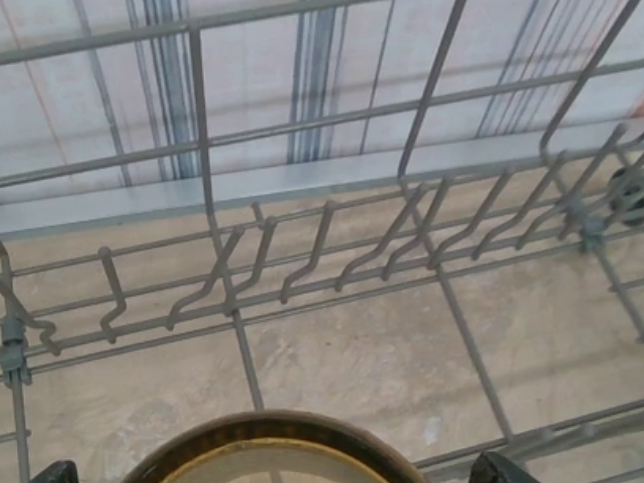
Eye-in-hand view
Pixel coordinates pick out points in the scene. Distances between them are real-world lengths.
**Give an estimate of the distance between the spot at pixel [641, 482] and the spot at pixel [617, 406].**
0.039 m.

**Give an estimate of the distance between the spot at pixel [168, 201] and the spot at pixel [256, 133].**
0.135 m.

**Give an estimate of the distance between the spot at pixel [258, 52] and the spot at pixel [390, 41].**
0.078 m.

